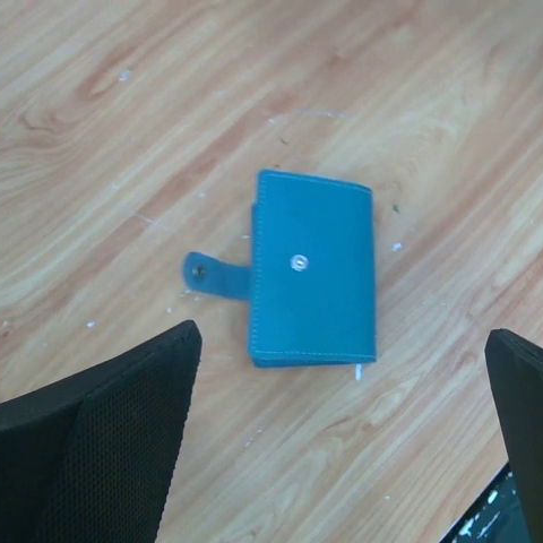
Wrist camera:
What forward advance puts the fingertips level with the card holder @ (306,283)? No need to be exact.
Around 88 mm forward.
Say whether the arm needs to shift left or right to align with the card holder @ (306,283).
Easy: left.
